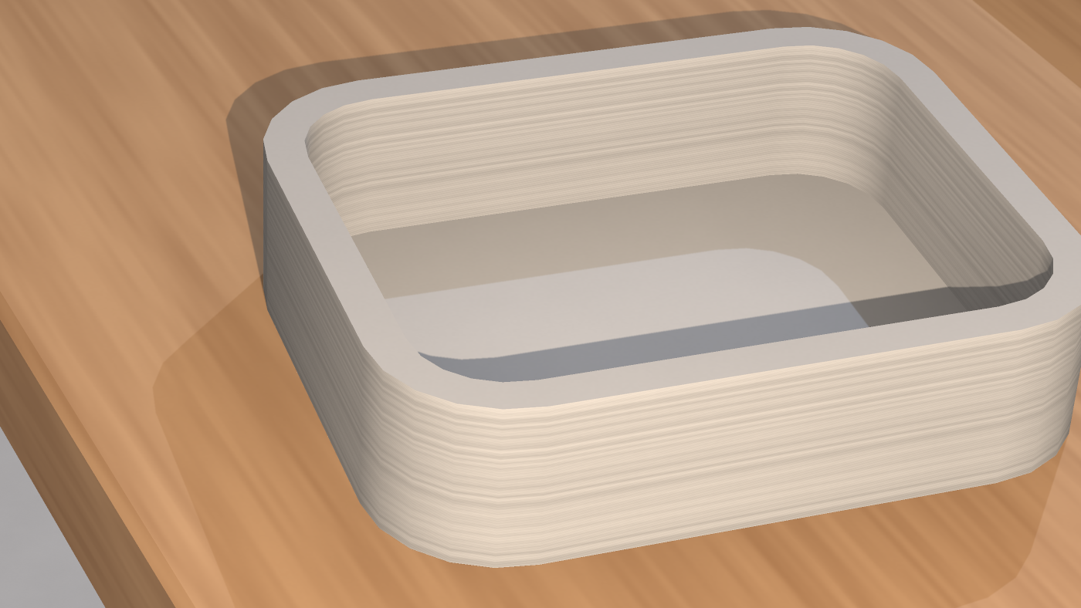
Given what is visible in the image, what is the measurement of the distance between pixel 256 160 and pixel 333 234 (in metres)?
0.082

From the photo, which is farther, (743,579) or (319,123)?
(319,123)

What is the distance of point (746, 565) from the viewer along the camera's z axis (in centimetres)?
48.6

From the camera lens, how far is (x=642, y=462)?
0.479 metres

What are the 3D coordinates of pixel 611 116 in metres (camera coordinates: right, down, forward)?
(0.013, -0.035, 0.561)

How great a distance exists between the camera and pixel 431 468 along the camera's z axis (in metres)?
0.474

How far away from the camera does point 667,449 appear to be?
47.9cm

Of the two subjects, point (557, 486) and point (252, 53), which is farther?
point (252, 53)

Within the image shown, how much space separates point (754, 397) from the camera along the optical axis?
0.479 m

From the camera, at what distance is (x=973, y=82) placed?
2.038 ft

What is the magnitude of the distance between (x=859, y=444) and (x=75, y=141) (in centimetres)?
17.7

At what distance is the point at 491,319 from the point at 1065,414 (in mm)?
101

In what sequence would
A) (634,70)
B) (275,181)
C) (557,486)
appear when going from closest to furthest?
1. (557,486)
2. (275,181)
3. (634,70)

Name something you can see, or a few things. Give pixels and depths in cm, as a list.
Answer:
- tray (662,263): 55.3 cm

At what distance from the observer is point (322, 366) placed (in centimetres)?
50.5

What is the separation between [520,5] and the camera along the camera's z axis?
2.098 ft

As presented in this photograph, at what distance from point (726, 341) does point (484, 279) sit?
46 millimetres

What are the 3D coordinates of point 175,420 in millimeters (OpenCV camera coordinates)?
(-61, 20, 511)
